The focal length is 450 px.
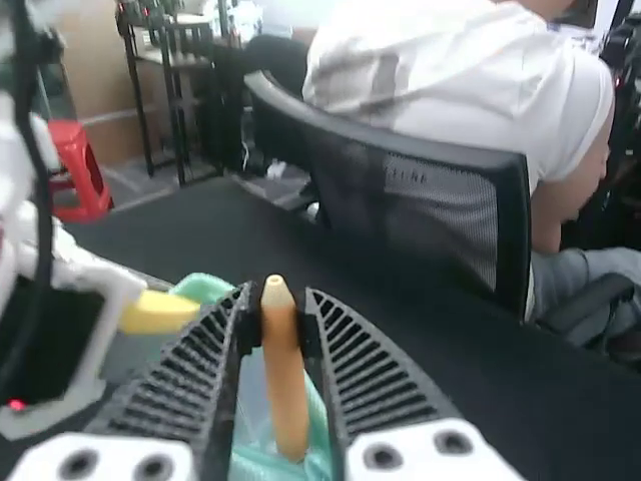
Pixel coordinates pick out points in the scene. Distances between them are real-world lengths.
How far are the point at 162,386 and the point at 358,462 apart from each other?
0.139 ft

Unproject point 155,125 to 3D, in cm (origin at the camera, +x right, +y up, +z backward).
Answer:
(-85.5, 58.6, -245.6)

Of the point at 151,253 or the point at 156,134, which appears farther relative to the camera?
the point at 156,134

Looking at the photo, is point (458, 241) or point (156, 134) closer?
point (458, 241)

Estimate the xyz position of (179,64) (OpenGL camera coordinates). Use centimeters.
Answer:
(-59.4, 74.9, -201.1)

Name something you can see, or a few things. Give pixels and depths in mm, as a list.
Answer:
- orange marker (287, 392): 139 mm

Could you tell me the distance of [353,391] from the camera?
0.302ft

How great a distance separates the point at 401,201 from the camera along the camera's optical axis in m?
0.603

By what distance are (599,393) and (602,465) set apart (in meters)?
0.075

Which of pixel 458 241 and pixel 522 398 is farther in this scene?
pixel 458 241

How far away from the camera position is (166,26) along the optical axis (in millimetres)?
1912

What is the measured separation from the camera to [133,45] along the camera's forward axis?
208.9 centimetres

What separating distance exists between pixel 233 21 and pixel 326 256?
6.370ft

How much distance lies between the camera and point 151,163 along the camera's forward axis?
238.9cm

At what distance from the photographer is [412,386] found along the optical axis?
0.312 feet

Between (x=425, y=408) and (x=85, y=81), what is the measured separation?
2.536 metres

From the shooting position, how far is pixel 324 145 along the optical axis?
62.8 cm

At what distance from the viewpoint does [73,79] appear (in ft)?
7.164
